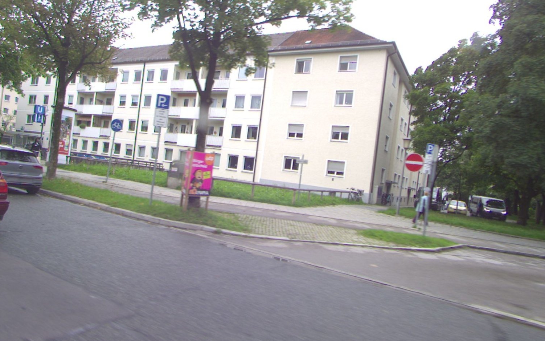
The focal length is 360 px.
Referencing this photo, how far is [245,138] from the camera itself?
35344mm

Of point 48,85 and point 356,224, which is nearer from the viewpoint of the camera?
point 356,224

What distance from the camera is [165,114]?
10.7 meters

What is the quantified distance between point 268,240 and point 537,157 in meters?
12.9

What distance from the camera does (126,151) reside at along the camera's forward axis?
143 ft

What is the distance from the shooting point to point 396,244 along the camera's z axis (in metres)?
10.9

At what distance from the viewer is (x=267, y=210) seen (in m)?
14.0

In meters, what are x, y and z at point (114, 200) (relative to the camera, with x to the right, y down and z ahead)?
(-5.08, 0.93, 11.34)

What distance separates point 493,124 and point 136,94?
38612 millimetres

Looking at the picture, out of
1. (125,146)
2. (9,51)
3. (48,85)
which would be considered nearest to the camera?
(9,51)

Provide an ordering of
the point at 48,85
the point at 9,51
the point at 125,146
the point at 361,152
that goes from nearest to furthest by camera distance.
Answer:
the point at 9,51, the point at 361,152, the point at 125,146, the point at 48,85

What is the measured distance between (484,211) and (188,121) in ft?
102

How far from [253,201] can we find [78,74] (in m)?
8.87

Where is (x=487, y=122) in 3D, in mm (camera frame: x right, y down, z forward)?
(8961, -1904, 15348)

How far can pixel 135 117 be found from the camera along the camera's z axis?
4294cm

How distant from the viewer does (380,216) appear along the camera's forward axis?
1760cm

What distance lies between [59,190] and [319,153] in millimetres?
22540

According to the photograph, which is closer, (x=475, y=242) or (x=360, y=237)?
(x=360, y=237)

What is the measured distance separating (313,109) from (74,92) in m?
35.8

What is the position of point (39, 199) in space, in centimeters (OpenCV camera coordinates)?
(-724, 88, 1087)

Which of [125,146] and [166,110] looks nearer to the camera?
[166,110]

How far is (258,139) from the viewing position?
34.6 m

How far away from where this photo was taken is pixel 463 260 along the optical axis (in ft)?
32.3
